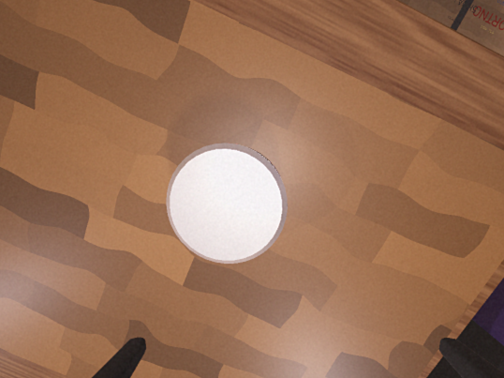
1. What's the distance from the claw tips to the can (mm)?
111 mm
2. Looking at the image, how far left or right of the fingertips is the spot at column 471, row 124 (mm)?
right 142 mm
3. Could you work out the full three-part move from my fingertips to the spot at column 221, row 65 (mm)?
left 40 mm, then up 129 mm, then forward 134 mm
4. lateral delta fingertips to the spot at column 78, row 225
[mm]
left 166 mm
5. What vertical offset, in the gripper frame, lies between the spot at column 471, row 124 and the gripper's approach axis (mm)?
up 88 mm
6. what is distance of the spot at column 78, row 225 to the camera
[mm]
234 mm
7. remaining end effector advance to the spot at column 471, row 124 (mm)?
128 mm
